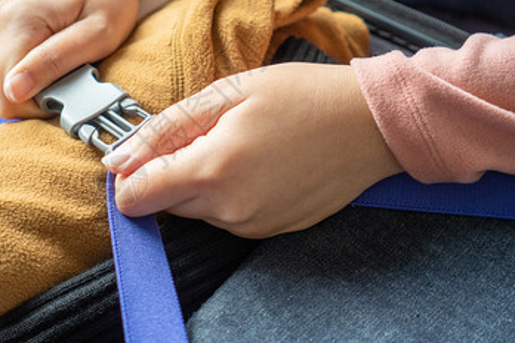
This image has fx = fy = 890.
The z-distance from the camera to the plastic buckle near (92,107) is 20.4 in.
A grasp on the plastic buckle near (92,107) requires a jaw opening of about 1.6 in.
